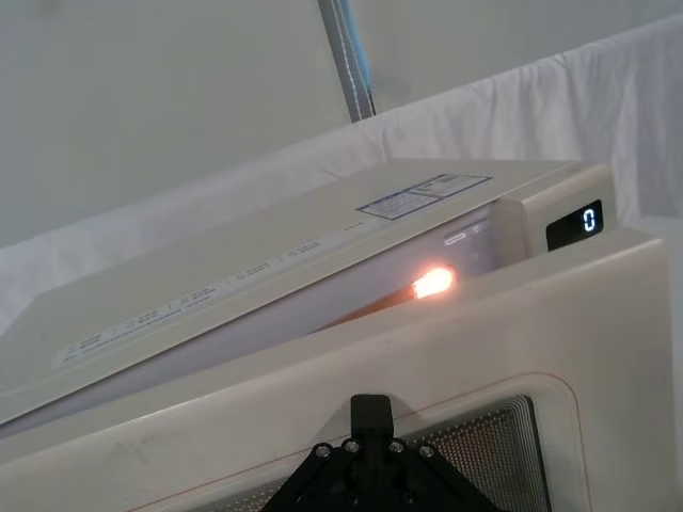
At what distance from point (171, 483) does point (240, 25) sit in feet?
2.472

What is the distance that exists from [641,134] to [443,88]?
385 mm

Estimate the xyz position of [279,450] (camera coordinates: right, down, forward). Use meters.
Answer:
(-0.027, 0.080, 0.173)

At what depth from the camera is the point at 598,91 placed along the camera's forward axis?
2.393 ft

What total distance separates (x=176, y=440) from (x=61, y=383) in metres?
0.084

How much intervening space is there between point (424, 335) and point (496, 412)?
4.8 cm

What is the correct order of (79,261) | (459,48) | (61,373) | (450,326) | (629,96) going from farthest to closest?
(459,48)
(629,96)
(79,261)
(61,373)
(450,326)

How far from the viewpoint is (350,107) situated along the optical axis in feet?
2.679

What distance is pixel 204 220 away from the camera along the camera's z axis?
0.517 metres

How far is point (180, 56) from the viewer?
704mm

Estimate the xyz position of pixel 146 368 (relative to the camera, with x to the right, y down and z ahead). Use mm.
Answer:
(-98, 55, 209)

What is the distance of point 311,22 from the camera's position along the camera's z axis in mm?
767

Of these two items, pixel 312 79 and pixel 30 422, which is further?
pixel 312 79

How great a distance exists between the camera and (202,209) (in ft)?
1.693

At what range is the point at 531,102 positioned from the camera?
0.681 m

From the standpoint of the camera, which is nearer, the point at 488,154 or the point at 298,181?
the point at 298,181

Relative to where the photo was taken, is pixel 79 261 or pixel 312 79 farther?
pixel 312 79

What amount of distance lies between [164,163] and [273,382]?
0.657 m

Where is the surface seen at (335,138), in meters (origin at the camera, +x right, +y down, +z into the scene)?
(-0.012, -0.162, 0.574)

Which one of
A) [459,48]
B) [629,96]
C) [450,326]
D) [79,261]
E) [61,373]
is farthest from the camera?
[459,48]

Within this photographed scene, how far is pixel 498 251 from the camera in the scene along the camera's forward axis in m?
0.281

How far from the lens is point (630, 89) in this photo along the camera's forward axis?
0.755 meters

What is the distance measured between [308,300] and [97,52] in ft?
2.177
